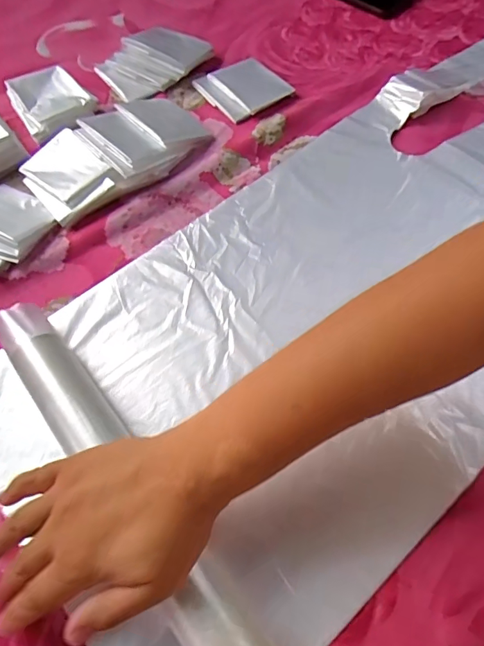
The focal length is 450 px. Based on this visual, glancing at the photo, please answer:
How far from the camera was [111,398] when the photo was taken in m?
0.339

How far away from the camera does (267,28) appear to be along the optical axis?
1.825 ft

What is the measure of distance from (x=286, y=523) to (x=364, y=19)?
58.0 cm

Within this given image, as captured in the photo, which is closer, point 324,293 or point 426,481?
point 426,481

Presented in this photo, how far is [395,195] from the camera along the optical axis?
42.7 centimetres

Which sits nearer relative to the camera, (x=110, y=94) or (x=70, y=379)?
(x=70, y=379)

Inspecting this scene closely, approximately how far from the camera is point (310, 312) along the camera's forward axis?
1.185 feet

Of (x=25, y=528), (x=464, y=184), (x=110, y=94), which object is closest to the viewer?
(x=25, y=528)

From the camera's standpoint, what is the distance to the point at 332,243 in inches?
15.76

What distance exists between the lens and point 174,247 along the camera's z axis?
40.1 cm

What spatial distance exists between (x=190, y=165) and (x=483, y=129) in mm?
297

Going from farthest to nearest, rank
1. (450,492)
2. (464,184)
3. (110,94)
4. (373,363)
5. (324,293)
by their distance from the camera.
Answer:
(110,94), (464,184), (324,293), (450,492), (373,363)

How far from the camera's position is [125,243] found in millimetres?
408

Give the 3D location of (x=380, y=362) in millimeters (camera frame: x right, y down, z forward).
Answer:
(68, 19, 222)

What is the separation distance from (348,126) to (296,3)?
9.64 inches

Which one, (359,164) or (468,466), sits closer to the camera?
(468,466)

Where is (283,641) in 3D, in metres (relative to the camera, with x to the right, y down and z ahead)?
(0.024, 0.187, 0.265)

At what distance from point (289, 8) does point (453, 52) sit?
210 millimetres

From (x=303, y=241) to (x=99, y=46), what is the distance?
1.262 ft

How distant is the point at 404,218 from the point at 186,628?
361mm

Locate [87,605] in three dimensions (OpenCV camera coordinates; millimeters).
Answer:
(-78, 144, 229)

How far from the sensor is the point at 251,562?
285 millimetres

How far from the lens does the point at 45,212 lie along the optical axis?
41.2 cm
